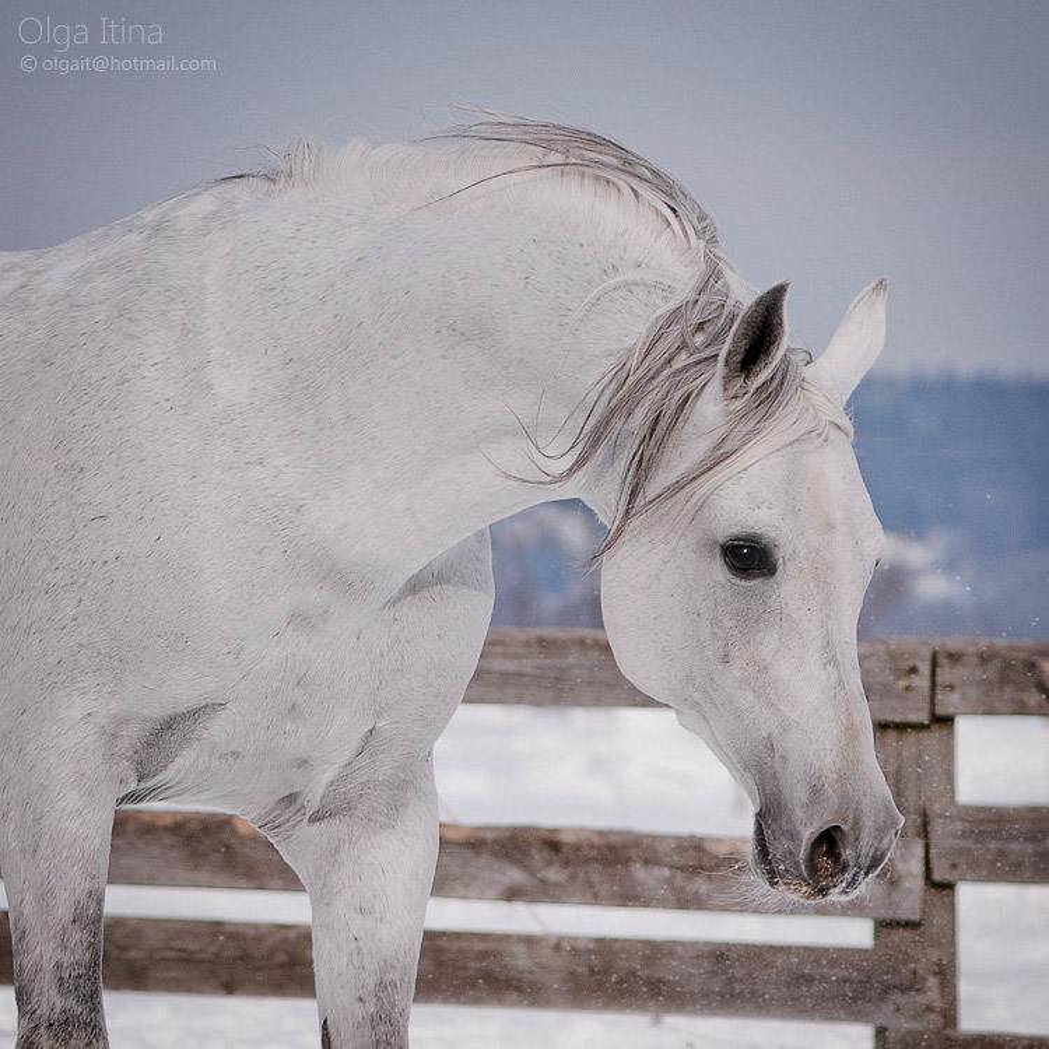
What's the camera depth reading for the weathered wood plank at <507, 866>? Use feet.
Around 11.9 ft.

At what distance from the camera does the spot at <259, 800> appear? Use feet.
Around 7.4 ft.

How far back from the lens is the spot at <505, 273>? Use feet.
Around 6.7 ft.

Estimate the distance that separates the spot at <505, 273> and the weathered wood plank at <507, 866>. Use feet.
Around 6.1 ft.

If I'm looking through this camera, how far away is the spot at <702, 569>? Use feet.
Around 6.4 ft.

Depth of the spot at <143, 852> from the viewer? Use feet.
Around 12.0 ft.

